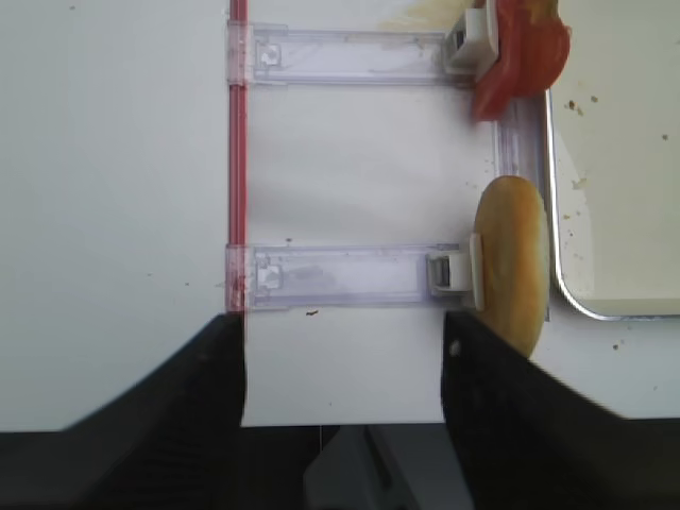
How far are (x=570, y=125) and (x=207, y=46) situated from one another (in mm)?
231

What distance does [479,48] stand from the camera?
293 millimetres

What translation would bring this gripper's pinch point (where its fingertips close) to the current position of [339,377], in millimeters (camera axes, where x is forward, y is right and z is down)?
(186, -2, 59)

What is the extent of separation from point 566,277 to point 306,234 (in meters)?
0.161

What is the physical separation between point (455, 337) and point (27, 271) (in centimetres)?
28.3

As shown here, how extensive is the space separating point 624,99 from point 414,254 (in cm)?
16.7

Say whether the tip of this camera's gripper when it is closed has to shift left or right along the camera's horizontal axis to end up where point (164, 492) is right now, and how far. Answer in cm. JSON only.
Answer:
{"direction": "left", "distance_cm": 2.4}

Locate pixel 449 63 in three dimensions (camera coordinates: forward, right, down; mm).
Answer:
(318, 66, -102)

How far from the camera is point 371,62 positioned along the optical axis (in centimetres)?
32.7

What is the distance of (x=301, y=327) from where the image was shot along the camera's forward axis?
30.8 centimetres

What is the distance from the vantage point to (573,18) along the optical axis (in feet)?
1.105

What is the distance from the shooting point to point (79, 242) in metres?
0.305

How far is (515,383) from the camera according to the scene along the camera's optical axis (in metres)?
0.085

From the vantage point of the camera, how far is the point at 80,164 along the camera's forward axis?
310 mm

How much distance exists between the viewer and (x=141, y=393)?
82mm

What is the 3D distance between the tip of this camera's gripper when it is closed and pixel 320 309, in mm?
190

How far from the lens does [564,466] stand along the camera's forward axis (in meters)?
0.061

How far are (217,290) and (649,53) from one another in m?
0.311

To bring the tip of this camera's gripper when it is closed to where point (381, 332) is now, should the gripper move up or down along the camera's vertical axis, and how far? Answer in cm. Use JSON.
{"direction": "down", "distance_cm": 3.3}

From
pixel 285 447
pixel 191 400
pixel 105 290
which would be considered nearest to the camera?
pixel 191 400

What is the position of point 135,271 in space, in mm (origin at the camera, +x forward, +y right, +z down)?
(305, -120, 24)

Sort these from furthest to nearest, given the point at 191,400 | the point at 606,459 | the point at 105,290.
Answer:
the point at 105,290 → the point at 191,400 → the point at 606,459

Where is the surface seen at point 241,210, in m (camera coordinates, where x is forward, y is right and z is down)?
(0.312, -0.060, -0.012)

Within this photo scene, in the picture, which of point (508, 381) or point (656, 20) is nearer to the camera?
point (508, 381)

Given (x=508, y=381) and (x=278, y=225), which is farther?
(x=278, y=225)

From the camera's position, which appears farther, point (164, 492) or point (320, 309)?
point (320, 309)

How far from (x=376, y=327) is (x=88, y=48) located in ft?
0.793
